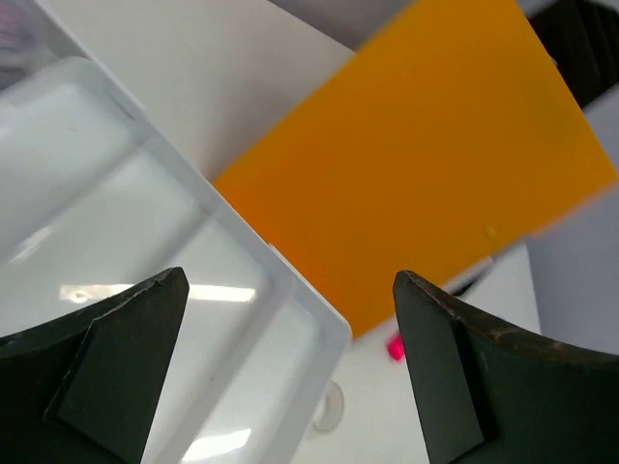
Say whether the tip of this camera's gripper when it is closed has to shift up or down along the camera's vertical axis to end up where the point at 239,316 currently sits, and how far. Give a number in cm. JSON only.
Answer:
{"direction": "down", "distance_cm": 6.0}

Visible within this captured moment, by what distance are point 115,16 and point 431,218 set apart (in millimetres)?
353

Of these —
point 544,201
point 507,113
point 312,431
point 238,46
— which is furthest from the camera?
point 238,46

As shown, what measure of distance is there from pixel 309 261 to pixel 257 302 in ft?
0.217

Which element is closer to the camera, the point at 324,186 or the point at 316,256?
the point at 324,186

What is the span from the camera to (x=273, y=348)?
38.0 cm

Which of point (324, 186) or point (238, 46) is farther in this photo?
point (238, 46)

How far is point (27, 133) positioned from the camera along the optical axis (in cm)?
28.3

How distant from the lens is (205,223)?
1.171 ft

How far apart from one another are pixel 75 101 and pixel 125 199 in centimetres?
8.9

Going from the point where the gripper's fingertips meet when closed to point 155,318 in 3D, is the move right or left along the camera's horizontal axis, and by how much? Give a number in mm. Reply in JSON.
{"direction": "left", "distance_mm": 41}

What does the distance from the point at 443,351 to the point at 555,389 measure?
1.73 inches

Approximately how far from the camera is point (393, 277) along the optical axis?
392mm

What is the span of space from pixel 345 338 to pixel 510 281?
1.644ft

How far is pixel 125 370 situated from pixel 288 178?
0.897 feet

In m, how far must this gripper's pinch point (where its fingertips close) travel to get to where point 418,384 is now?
0.060

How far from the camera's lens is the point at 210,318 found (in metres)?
0.344

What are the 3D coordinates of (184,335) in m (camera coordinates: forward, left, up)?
(0.327, 0.102, -0.086)

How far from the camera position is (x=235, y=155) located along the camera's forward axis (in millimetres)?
401

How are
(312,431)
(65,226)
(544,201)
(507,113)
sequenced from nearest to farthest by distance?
(65,226) < (507,113) < (544,201) < (312,431)

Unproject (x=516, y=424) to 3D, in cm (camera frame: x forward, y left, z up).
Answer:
(6.4, -3.7, -3.2)

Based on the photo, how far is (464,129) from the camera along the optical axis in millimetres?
331

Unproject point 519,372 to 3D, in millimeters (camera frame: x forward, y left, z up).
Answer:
(62, -36, -23)

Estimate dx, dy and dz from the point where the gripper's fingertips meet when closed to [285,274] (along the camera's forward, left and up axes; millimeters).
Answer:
(222, 11, -21)

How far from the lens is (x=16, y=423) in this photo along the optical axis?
0.214 ft

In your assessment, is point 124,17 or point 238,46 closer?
point 124,17

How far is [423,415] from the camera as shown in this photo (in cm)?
11.4
